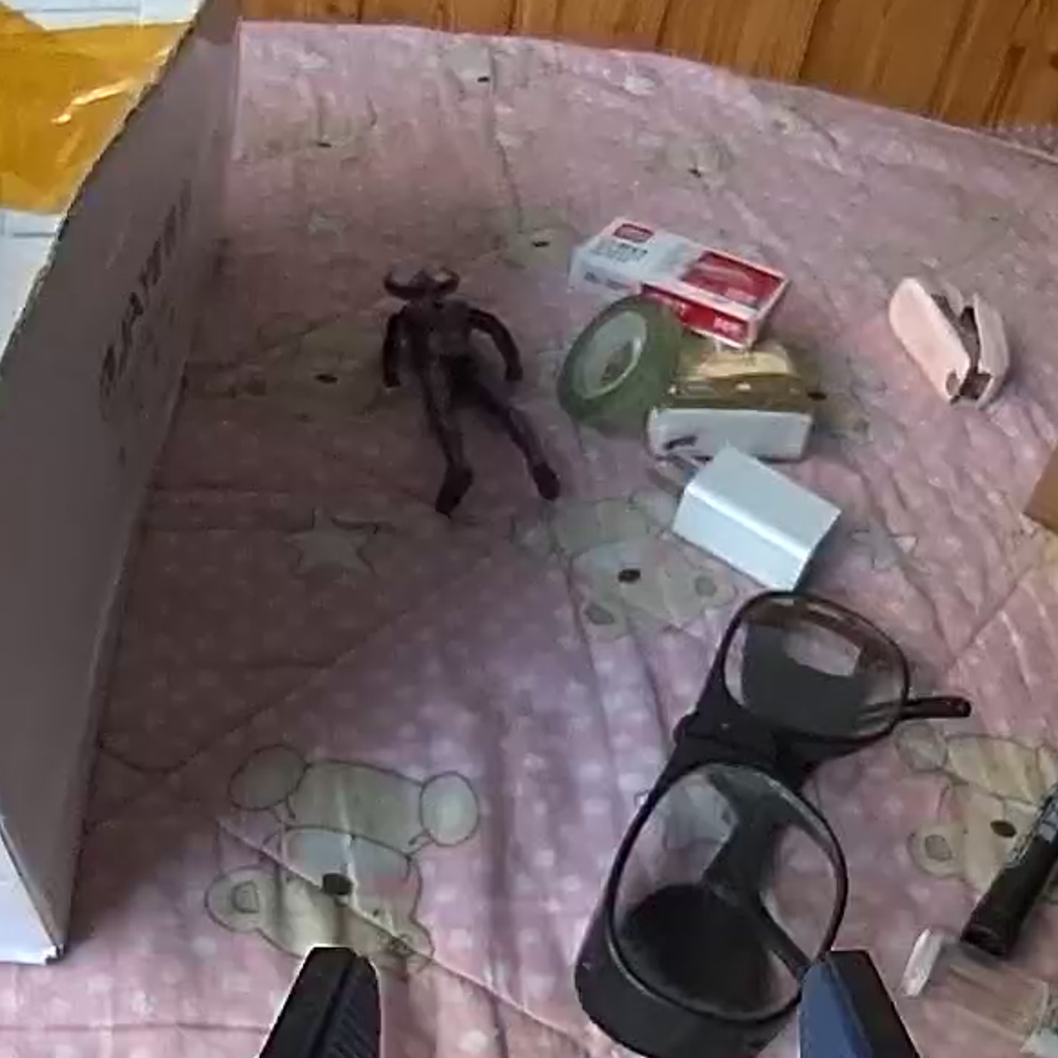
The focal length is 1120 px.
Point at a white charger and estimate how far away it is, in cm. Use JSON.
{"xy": [759, 521], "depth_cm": 32.1}
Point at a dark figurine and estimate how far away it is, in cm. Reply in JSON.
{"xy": [469, 376], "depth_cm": 35.5}
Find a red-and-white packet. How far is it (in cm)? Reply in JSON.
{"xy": [686, 276], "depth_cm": 36.1}
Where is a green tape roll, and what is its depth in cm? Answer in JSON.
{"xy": [623, 358], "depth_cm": 36.5}
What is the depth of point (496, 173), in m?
0.470
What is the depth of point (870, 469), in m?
0.379
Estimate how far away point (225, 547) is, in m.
0.303
